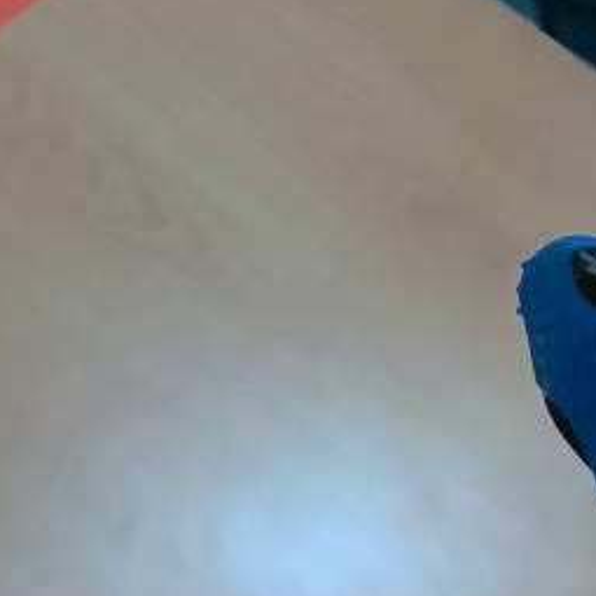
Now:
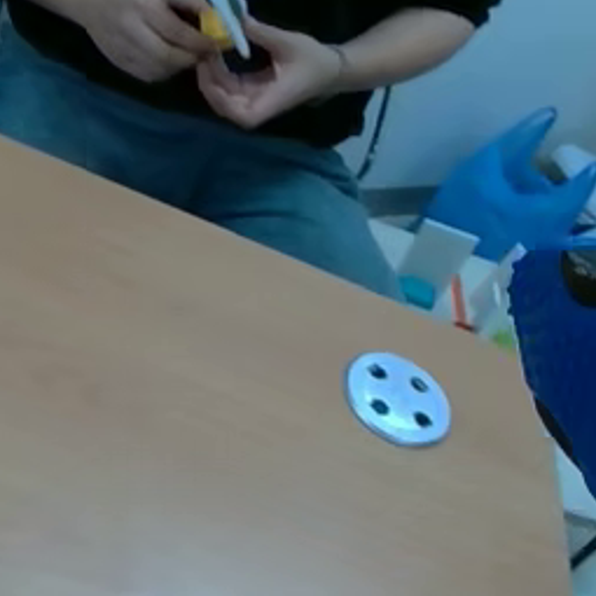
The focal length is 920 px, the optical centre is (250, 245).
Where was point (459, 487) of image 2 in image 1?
out of view
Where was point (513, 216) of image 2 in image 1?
out of view
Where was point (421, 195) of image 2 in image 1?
out of view
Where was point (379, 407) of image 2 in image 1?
out of view
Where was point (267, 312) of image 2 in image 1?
out of view
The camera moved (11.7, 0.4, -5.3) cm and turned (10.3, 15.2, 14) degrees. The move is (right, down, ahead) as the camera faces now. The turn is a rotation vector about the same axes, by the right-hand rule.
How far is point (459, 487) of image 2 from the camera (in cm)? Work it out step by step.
In image 1: out of view, so can't triangulate
Estimated depth ≈ 56.2 cm
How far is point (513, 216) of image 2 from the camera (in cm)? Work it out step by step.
In image 1: out of view, so can't triangulate
Estimated depth ≈ 179.5 cm
